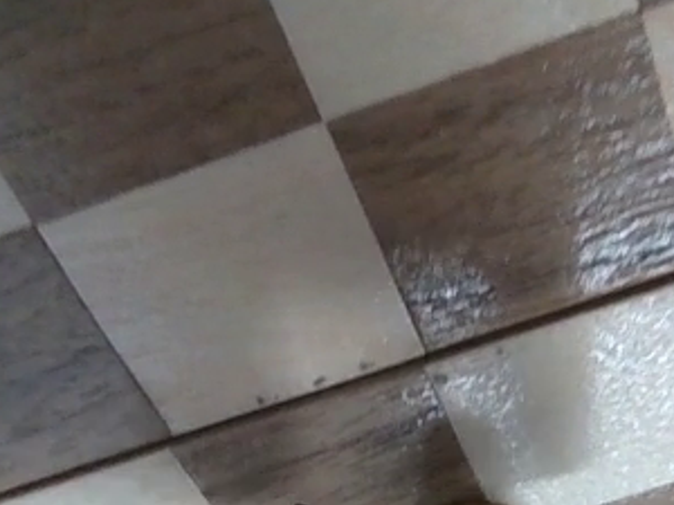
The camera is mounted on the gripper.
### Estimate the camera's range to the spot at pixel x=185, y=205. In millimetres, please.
The spot at pixel x=185, y=205 sits about 88 mm away.

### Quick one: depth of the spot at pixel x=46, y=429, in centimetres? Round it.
10 cm from the camera.

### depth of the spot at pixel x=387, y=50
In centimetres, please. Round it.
Depth: 8 cm.

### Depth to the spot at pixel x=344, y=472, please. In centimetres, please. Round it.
The depth is 10 cm.

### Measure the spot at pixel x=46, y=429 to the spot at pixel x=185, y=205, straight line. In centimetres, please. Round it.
The distance is about 3 cm.

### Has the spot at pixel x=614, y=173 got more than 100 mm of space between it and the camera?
No

